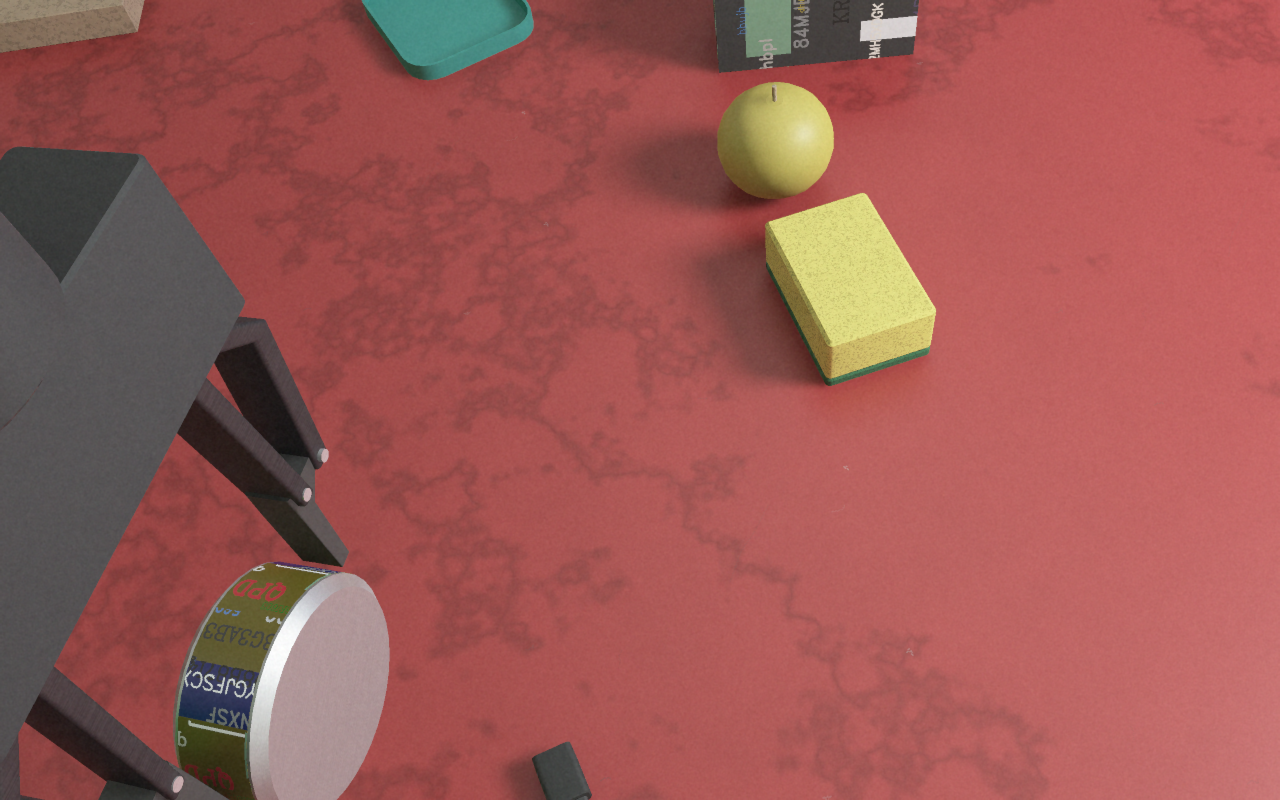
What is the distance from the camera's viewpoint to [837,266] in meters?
0.63

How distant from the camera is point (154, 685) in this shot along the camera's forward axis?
1.892ft

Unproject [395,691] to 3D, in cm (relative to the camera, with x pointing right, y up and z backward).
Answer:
(-11.5, -13.7, -56.2)

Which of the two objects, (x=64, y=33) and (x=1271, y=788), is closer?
(x=1271, y=788)

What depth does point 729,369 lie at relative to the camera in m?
0.65

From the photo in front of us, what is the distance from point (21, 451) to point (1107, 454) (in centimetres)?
49.6

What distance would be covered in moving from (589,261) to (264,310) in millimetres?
194

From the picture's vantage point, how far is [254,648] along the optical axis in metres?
0.38

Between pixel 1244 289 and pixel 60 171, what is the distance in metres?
0.58

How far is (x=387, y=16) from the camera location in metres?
0.84

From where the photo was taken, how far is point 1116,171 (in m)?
0.70

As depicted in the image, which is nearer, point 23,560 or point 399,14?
point 23,560

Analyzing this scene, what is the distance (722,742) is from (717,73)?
1.446ft

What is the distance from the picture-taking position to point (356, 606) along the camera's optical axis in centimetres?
41.5

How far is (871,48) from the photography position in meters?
0.77

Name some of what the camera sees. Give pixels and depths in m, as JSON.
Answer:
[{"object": "sponge", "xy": [848, 289], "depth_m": 0.620}]

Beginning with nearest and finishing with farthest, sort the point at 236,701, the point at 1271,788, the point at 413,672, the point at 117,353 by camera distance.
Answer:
the point at 117,353 < the point at 236,701 < the point at 1271,788 < the point at 413,672

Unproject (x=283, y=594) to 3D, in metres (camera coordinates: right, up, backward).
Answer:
(-0.116, -0.063, -0.390)
